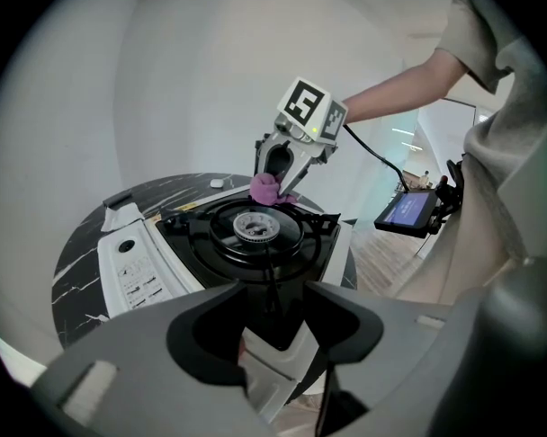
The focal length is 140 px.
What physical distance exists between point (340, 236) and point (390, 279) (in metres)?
1.69

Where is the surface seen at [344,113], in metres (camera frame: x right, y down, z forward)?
(0.105, -0.156, 0.157)

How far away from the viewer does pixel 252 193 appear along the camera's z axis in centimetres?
23.2

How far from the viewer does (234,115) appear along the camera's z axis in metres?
0.71

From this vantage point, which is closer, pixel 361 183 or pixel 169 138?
pixel 169 138

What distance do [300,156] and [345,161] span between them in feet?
4.53

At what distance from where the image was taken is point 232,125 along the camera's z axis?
2.424ft

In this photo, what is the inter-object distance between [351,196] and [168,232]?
75.73 inches

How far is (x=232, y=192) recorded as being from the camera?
28.0 cm

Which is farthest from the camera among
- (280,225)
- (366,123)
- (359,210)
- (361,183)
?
(359,210)

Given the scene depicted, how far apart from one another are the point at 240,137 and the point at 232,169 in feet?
0.75

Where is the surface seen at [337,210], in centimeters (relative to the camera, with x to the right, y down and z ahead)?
(85.3, -10.0, 169.4)

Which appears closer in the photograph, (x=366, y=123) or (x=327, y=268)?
(x=327, y=268)

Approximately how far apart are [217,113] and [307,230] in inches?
35.31

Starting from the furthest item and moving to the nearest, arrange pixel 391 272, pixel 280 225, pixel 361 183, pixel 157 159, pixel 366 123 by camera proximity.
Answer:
pixel 361 183, pixel 391 272, pixel 366 123, pixel 157 159, pixel 280 225

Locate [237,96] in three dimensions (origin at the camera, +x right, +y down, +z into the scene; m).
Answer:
(-0.219, -0.745, 0.645)

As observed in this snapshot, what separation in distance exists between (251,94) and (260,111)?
4.68 inches

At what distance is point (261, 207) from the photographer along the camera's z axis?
24.2cm

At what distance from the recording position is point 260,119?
0.77m

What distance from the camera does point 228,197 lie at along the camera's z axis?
25.9cm

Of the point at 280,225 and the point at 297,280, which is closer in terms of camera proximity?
the point at 297,280

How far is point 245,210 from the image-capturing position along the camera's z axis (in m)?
0.23

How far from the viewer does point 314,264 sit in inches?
5.74
